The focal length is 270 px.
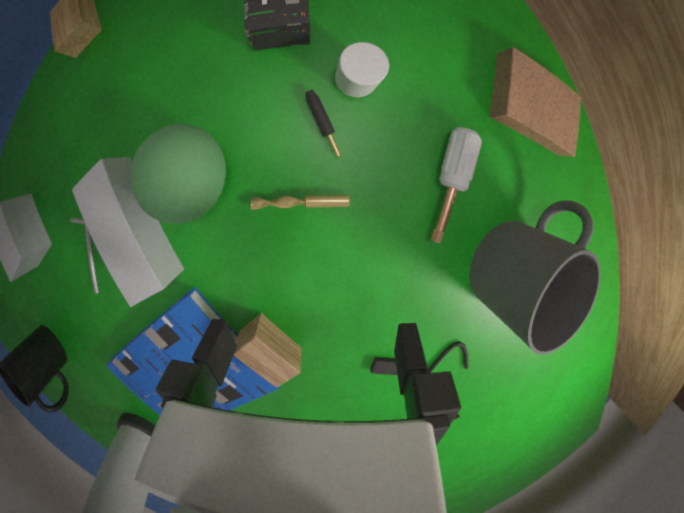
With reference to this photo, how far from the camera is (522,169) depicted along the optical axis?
0.677 ft

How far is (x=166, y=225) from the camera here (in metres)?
0.19

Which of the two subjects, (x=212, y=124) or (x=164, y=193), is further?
(x=212, y=124)

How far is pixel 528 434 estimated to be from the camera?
40.2cm

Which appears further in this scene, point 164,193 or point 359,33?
point 359,33

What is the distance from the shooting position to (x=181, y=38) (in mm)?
139

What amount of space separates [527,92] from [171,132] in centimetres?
26.4

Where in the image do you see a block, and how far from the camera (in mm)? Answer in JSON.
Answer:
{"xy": [268, 351], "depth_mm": 198}

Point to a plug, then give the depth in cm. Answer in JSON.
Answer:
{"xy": [321, 119], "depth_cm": 17.1}

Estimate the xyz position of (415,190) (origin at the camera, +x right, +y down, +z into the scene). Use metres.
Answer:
(0.058, -0.052, 0.204)

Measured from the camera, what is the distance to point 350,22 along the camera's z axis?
6.02 inches

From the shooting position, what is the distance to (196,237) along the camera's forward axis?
0.20 meters

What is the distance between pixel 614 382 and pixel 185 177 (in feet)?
4.58

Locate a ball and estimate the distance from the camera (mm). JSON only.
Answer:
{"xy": [178, 173], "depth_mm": 123}

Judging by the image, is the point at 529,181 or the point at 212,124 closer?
the point at 212,124

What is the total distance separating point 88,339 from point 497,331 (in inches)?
19.52

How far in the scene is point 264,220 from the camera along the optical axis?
20.0 cm

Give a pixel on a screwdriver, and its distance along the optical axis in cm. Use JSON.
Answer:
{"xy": [456, 172], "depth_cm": 17.8}

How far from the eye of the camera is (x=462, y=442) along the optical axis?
351 millimetres

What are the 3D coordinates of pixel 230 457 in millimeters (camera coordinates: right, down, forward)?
(-33, 59, 59)

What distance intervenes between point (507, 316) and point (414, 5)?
26.8 centimetres

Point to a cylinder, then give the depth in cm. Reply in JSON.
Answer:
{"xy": [361, 68], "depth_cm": 13.9}
